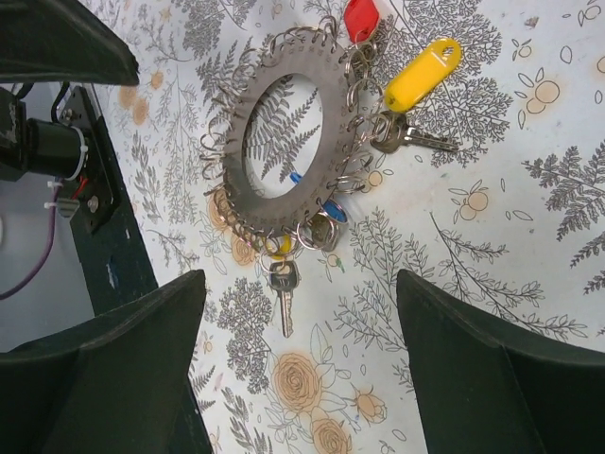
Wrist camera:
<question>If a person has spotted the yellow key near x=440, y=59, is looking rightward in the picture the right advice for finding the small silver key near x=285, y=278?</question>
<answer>no</answer>
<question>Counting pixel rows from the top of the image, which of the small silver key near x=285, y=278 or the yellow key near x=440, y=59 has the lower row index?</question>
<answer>the yellow key</answer>
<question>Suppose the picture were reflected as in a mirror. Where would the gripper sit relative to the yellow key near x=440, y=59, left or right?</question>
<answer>right</answer>
